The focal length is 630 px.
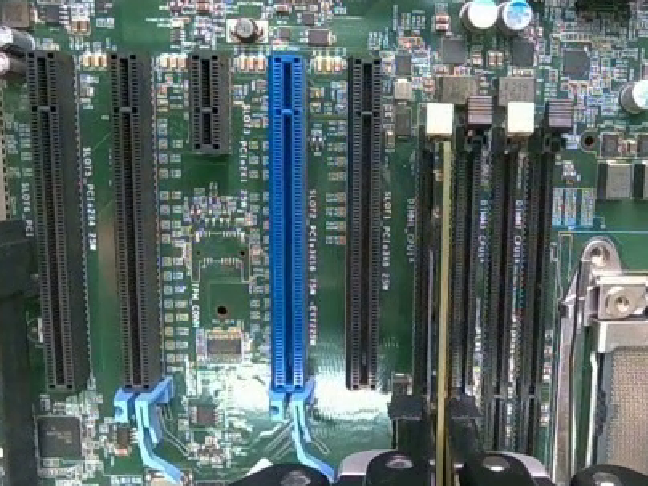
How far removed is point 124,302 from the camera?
18.1cm

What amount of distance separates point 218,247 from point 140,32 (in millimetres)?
62

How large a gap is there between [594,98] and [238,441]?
0.14 m

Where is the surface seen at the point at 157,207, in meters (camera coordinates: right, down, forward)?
(-0.046, -0.010, 0.182)

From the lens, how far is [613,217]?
174 mm

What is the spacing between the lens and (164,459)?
194mm

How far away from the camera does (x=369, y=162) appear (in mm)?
172

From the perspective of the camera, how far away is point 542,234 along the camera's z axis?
17.2 cm

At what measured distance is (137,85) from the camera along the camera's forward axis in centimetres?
16.8

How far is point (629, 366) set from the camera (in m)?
0.18

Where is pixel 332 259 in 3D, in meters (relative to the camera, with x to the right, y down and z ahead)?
(0.003, 0.004, 0.181)

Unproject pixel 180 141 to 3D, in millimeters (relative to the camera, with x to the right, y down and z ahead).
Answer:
(-39, -28, 178)

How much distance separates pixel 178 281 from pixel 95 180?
3.6cm

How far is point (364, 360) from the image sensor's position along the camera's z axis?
0.18 m

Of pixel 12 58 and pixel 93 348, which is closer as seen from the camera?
pixel 12 58

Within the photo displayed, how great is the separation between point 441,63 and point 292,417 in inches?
4.17

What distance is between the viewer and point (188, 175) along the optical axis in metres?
0.18

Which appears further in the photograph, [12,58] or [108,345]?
[108,345]

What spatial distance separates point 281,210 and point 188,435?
2.92 inches

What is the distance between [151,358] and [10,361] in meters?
0.04

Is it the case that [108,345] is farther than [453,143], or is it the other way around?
[108,345]
